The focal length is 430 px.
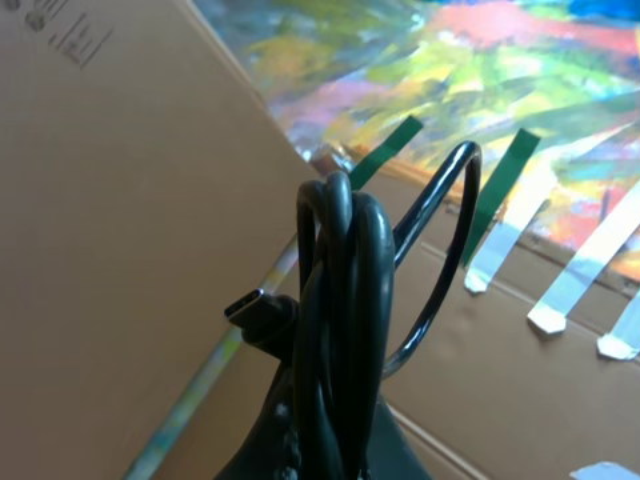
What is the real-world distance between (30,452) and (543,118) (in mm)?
1077

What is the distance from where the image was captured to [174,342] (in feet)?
2.56

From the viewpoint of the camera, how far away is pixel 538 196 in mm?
823

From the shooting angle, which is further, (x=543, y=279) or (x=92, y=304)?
(x=543, y=279)

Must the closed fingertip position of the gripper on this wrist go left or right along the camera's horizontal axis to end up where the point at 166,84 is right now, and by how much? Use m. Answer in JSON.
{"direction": "left", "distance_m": 0.191}

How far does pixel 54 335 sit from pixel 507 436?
0.70 meters

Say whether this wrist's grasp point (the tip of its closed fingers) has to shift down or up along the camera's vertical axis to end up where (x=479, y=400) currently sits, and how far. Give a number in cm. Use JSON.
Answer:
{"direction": "down", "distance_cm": 24.5}

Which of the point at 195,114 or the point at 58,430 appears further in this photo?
the point at 58,430

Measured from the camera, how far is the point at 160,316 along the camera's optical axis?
0.72 m

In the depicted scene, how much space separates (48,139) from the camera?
470 mm

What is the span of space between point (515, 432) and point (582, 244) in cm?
35.2

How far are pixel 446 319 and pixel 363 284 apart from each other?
77.8 centimetres

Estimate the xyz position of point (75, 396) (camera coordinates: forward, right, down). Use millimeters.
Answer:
(664, -369, 237)

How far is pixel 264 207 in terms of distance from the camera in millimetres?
790

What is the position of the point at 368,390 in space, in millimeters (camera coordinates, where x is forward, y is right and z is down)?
(75, 9, 26)

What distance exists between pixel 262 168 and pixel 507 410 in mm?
582

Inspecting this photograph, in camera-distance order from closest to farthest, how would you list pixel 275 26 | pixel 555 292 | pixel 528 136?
pixel 555 292, pixel 528 136, pixel 275 26

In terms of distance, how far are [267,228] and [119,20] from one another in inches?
16.96

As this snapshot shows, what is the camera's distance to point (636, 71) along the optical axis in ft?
2.74

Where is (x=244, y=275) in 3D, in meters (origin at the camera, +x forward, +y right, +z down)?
(0.845, -0.144, 0.068)

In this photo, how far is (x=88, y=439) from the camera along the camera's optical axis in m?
0.73

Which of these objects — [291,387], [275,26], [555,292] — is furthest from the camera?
[275,26]

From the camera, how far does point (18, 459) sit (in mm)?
638

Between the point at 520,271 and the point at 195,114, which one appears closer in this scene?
the point at 195,114

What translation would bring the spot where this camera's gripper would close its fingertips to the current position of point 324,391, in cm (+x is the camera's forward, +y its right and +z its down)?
(-1.8, -0.2, -0.7)

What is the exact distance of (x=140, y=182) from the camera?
0.57 metres

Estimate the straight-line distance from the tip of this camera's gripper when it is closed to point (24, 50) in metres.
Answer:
0.48
